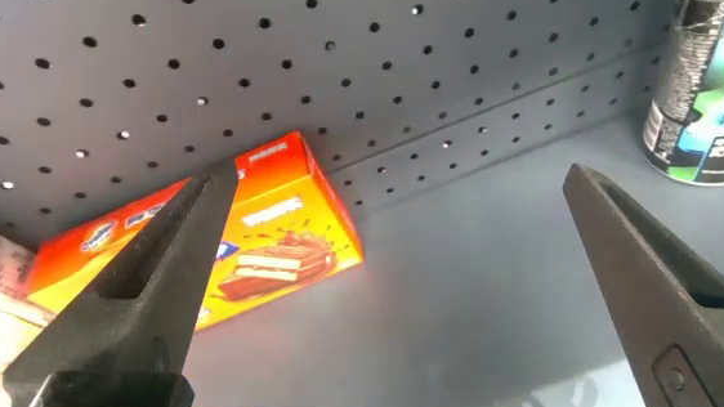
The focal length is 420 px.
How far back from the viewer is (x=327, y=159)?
0.28m

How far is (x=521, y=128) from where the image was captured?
0.30 m

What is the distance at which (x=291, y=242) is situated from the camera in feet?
0.87

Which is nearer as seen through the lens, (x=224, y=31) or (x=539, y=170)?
(x=224, y=31)

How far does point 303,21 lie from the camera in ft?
0.69

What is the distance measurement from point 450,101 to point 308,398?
0.21 metres

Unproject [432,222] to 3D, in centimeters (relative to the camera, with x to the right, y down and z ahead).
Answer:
(5.2, 1.3, 30.9)

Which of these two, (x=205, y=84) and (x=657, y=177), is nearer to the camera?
(x=205, y=84)

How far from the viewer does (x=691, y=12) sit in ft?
0.61

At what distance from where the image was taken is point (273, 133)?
0.26 meters

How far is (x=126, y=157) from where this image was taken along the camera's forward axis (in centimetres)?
24.4

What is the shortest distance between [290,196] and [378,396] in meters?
0.13

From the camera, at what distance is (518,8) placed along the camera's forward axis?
0.757ft

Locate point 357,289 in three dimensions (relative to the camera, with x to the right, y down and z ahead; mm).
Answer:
(-3, 59, 296)

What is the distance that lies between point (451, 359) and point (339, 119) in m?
0.16

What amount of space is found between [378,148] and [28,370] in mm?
235

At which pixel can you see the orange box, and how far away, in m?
[233,253], 0.259 m

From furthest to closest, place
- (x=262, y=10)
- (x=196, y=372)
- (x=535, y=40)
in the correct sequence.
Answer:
(x=196, y=372) → (x=535, y=40) → (x=262, y=10)
